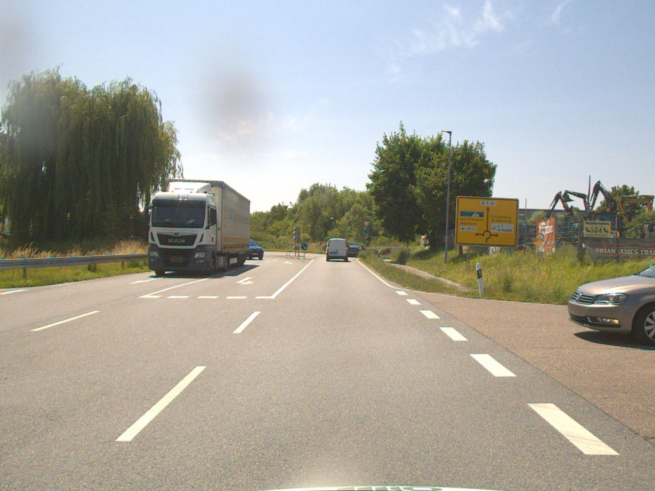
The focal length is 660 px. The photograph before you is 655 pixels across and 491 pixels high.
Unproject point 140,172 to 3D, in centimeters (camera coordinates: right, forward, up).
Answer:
(-1486, 5321, 550)

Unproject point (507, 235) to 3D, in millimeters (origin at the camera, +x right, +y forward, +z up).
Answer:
(9320, 33863, 483)

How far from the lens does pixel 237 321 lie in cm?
1231

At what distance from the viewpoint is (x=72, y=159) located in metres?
51.0

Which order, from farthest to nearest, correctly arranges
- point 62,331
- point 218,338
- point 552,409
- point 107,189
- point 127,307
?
point 107,189, point 127,307, point 62,331, point 218,338, point 552,409

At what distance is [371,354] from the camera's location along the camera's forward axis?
885 cm

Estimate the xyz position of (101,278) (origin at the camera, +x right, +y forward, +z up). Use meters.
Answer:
(-8.49, 25.24, -1.17)

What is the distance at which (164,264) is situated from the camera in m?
27.9

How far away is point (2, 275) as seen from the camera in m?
21.5

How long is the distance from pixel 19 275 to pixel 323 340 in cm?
1543

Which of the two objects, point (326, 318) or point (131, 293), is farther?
point (131, 293)

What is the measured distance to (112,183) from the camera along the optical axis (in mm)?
51354

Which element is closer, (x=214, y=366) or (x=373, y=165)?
(x=214, y=366)

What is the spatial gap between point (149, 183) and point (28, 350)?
145ft

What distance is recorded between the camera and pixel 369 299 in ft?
56.9

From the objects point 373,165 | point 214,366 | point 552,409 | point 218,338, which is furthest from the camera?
point 373,165

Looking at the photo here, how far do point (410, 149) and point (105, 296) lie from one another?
138ft

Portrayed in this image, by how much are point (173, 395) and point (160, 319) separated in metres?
6.25

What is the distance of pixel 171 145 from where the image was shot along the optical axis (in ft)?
184

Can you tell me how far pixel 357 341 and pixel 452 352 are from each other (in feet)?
5.35

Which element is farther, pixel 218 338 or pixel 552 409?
pixel 218 338

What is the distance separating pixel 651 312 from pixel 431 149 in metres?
48.4

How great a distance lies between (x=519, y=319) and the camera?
1275 cm
